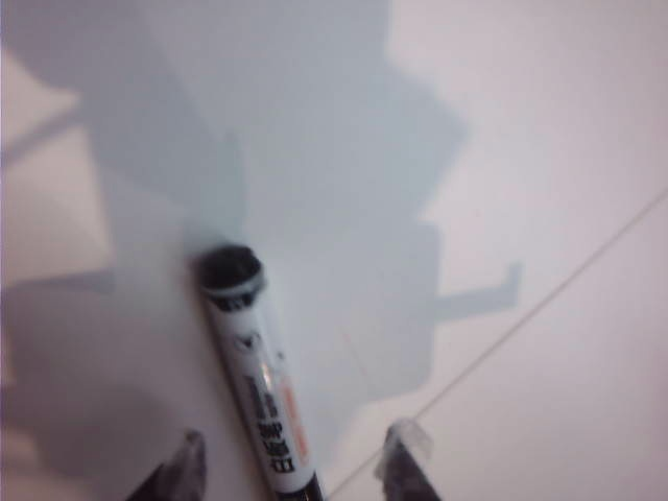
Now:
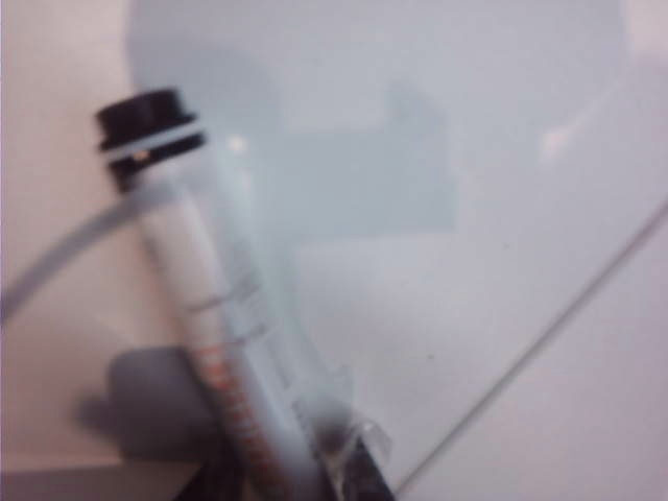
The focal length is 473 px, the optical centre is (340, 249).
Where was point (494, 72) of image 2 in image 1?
[520, 198]
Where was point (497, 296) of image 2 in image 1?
[489, 314]
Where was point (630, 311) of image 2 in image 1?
[545, 326]
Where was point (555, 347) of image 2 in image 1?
[507, 343]
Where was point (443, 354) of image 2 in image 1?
[455, 344]
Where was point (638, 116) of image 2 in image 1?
[572, 227]
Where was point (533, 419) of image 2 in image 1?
[487, 384]
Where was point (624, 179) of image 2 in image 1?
[559, 257]
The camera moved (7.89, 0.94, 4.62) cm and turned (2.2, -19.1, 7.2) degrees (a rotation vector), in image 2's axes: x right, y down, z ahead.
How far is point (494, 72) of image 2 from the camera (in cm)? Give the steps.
Same point in image 1: (520, 198)
Lens distortion: small
With the camera's turn undone = (520, 198) rotated by (-2.2, 19.1, -7.2) degrees = (725, 169)
Parallax in x = 725 − 494 = 231 px
Pixels from centre = 725 − 340 = 385 px
Depth = (focal length × move right − pixels from centre × move ahead) ÷ parallax = (473 × 7.89 − 385 × 4.62) ÷ 231 = (3731.97 − 1778.7) ÷ 231 = 1953.27 ÷ 231 = 8.5 cm
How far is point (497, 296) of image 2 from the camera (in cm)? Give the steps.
Same point in image 1: (489, 314)
Lens distortion: small
With the camera's turn undone = (489, 314) rotated by (-2.2, 19.1, -7.2) degrees = (703, 313)
Parallax in x = 703 − 497 = 206 px
Pixels from centre = 703 − 340 = 363 px
Depth = (focal length × move right − pixels from centre × move ahead) ÷ parallax = (473 × 7.89 − 363 × 4.62) ÷ 206 = (3731.97 − 1677.06) ÷ 206 = 2054.91 ÷ 206 = 10.0 cm
